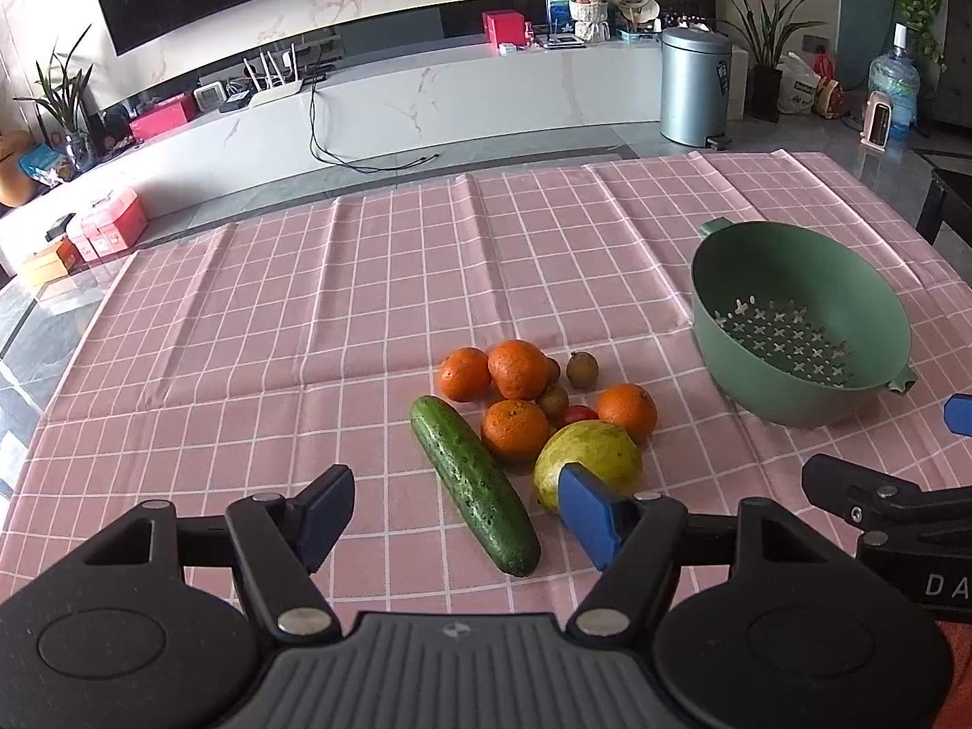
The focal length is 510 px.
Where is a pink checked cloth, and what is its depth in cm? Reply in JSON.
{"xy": [254, 354], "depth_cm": 47.5}
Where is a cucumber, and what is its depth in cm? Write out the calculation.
Pixel: (492, 508)
Endpoints: (453, 499), (500, 469)
Apparent size = sqrt((500 - 453)^2 + (499 - 469)^2) = 56 px
Real size ≈ 3.5 cm
Depth = focal length * real size / apparent size = 510 * 3.5 / 56 = 31.9 cm
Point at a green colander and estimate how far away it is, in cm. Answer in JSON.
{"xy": [802, 330], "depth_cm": 39.2}
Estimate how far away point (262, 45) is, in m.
1.57
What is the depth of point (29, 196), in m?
1.58
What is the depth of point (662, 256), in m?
0.49
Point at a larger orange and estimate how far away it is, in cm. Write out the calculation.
Pixel: (519, 367)
Endpoints: (489, 369), (550, 369)
Apparent size = 550 - 489 = 61 px
Real size ≈ 4.4 cm
Depth = focal length * real size / apparent size = 510 * 4.4 / 61 = 36.8 cm
